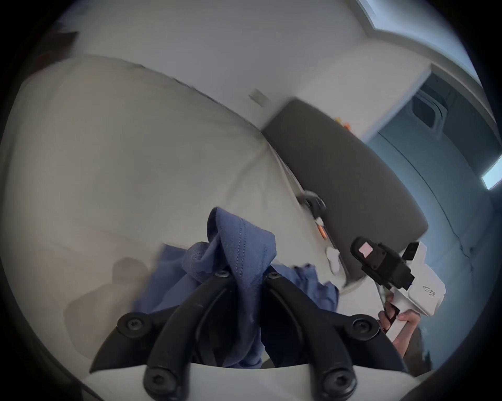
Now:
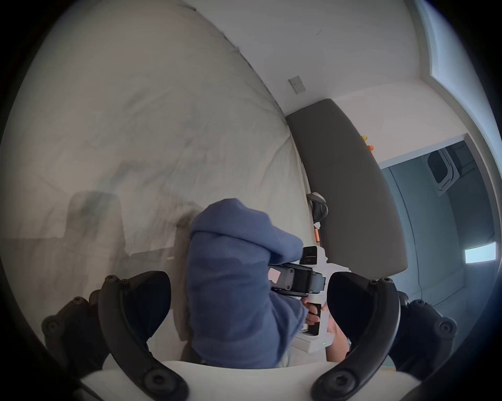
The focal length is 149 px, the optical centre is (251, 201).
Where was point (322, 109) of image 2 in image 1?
[291, 110]
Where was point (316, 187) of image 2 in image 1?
[306, 185]
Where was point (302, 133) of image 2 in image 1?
[281, 139]
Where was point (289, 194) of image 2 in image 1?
[267, 204]
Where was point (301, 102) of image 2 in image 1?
[270, 111]
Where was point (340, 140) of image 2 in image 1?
[316, 132]
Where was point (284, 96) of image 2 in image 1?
[253, 112]
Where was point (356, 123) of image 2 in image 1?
[326, 108]
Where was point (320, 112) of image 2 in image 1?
[290, 113]
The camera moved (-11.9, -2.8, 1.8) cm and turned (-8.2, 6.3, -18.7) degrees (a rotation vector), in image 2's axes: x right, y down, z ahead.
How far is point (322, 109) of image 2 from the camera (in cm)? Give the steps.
Same point in image 1: (291, 110)
Lens distortion: too large to triangulate
Depth by eye ~ 105.1 cm
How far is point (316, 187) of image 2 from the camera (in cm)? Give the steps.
Same point in image 1: (306, 185)
Lens distortion: small
With the camera's turn undone = (306, 185) rotated by (8.2, -6.3, 18.7) degrees = (295, 180)
Shift in x = 295 - 316 = -21 px
Pixels from centre = 295 - 251 = 44 px
Depth = (focal length * move right - pixels from centre * move ahead) / shift = (149 * (-11.9) - 44 * 1.8) / (-21) = (-1773.1 - 79.2) / (-21) = -1852.3 / (-21) = 88.2 cm
